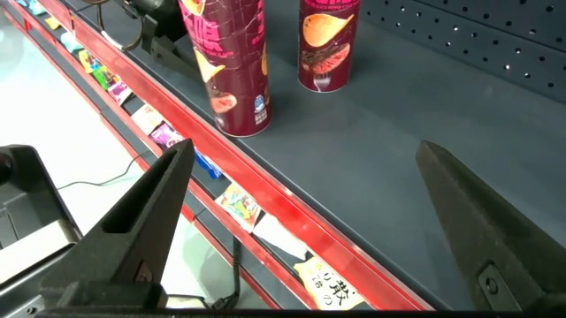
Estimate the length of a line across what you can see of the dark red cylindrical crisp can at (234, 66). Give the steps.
True size ≈ 5.8 cm
Edge pixels: (200, 69), (266, 64)
Size in pixels = √((266 - 200)² + (69 - 64)²) = 66 px
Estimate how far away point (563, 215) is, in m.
0.256
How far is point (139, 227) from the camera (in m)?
0.076
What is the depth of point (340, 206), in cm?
26.4
